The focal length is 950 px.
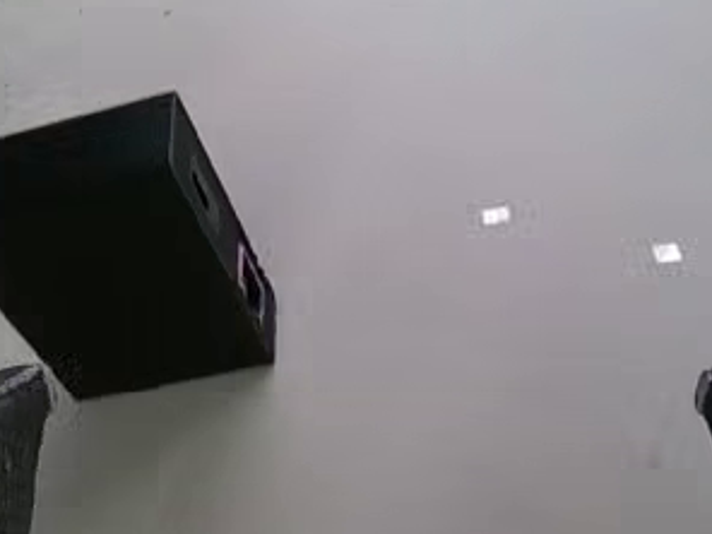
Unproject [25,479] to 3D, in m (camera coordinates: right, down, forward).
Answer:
(-0.032, 0.021, 0.089)

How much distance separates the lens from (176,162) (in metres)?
0.162

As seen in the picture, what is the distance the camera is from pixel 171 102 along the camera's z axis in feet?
0.550

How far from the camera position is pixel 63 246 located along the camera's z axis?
0.553 feet

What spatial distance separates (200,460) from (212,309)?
0.029 m

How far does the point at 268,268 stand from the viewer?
210 mm

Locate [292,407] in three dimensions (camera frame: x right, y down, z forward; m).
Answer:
(-0.013, 0.027, 0.183)

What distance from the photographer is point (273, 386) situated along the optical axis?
0.188m

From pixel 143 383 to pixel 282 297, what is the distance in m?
0.035

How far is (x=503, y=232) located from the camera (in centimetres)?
20.0

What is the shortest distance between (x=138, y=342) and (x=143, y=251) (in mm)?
25

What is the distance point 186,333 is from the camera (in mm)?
188

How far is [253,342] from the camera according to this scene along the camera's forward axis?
190mm

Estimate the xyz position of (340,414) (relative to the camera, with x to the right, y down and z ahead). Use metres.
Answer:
(-0.003, 0.028, 0.178)

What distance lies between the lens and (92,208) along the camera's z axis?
16.3 centimetres
